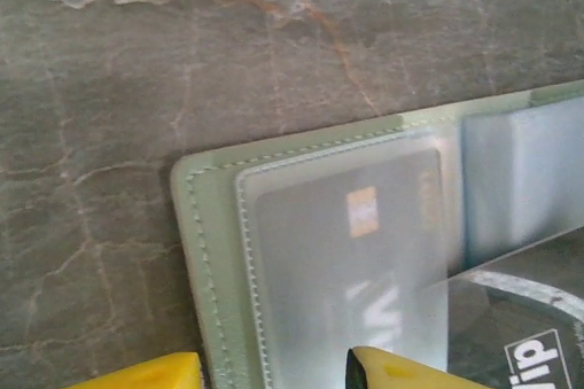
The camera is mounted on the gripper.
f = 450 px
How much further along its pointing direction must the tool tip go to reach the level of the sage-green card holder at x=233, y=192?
0.023 m more.
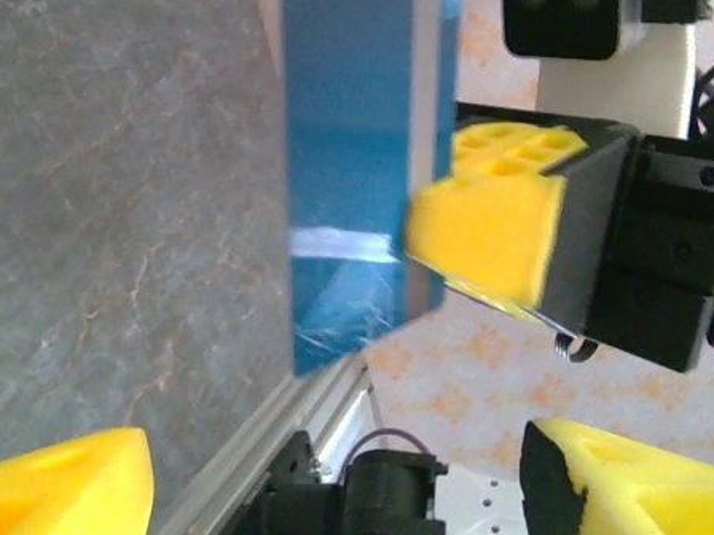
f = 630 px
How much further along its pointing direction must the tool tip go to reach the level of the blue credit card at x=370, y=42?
0.067 m more.
